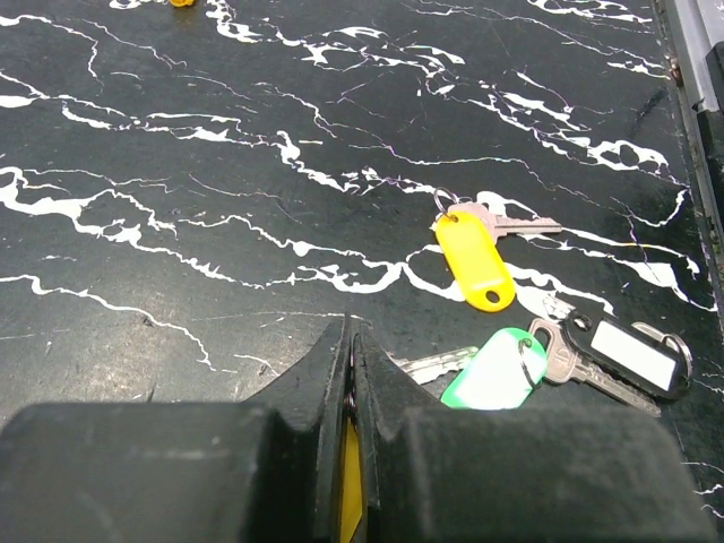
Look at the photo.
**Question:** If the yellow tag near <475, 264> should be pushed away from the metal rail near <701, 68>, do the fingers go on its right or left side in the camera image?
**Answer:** right

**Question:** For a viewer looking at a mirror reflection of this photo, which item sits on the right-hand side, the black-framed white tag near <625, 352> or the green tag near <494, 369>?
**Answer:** the green tag

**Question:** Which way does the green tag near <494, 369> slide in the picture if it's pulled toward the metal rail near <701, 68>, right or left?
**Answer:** right

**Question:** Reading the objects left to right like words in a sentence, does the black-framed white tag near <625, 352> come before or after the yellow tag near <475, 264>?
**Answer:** after

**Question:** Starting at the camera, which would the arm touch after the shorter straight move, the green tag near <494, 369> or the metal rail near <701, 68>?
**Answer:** the green tag

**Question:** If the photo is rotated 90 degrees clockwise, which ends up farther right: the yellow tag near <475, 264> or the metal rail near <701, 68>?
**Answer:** the metal rail

